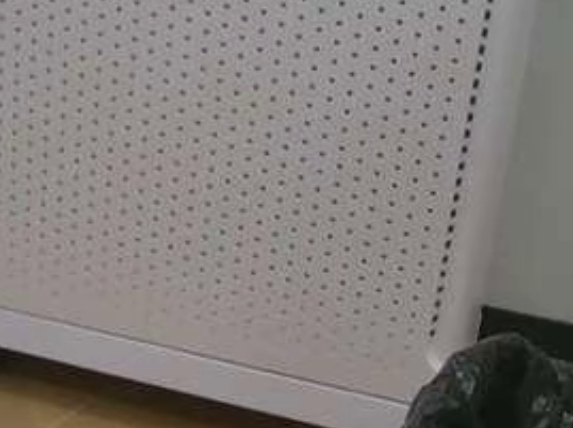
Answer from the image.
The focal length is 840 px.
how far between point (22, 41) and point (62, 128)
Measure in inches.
3.5
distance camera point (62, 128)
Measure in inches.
32.6
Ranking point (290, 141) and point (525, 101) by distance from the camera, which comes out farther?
point (525, 101)
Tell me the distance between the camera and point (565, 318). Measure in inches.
46.1
